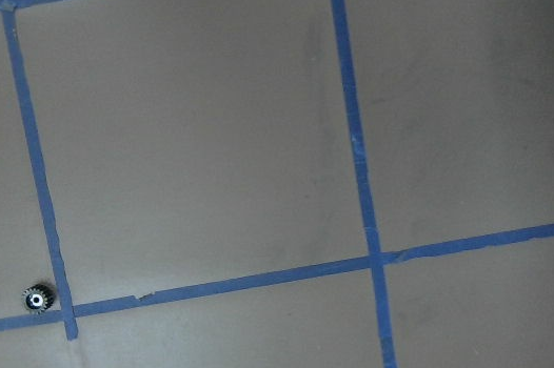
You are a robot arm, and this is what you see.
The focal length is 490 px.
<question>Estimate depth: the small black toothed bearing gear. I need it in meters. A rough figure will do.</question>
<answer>about 0.38 m</answer>
